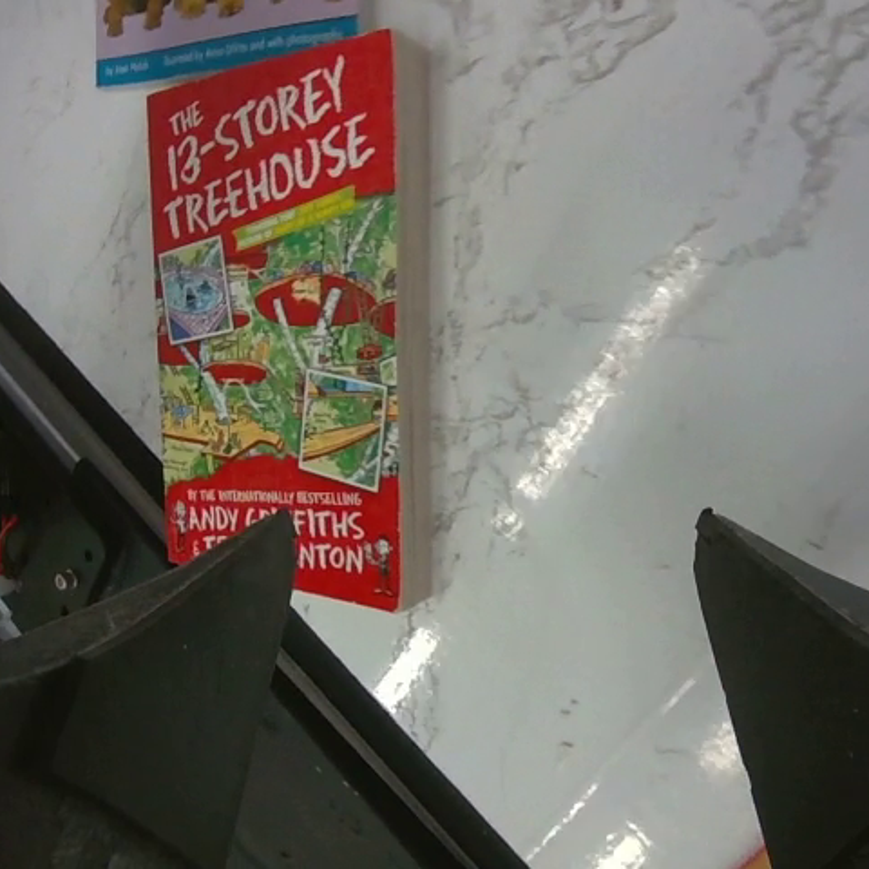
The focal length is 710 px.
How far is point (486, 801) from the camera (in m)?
0.266
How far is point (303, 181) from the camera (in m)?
0.253
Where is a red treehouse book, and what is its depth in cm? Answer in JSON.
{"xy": [290, 190], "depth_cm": 25.7}
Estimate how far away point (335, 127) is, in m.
0.243
